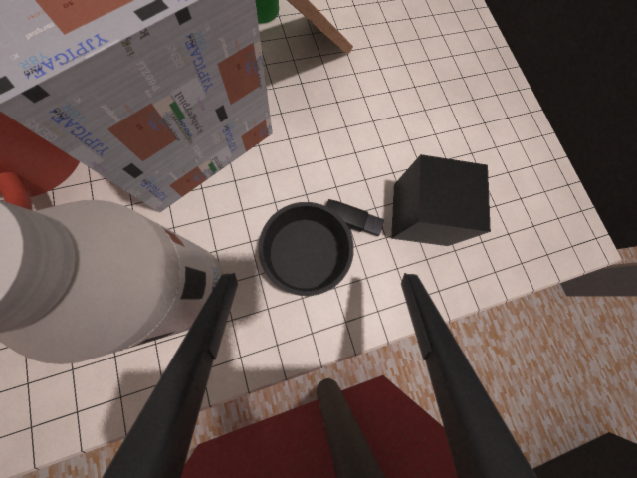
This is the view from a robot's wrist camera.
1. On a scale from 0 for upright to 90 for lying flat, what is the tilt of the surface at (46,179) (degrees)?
4
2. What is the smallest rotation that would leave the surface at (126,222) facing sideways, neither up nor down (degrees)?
31
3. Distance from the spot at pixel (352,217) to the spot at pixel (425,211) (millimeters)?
48
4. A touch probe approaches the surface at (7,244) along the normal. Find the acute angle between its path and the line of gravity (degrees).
0
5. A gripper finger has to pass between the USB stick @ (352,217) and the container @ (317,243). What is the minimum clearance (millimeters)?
4
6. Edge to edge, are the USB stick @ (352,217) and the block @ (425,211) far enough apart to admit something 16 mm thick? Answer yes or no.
no
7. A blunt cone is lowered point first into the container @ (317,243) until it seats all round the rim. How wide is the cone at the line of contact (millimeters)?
49
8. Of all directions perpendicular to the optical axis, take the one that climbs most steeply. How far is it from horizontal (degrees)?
14
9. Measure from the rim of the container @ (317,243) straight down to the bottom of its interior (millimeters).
21
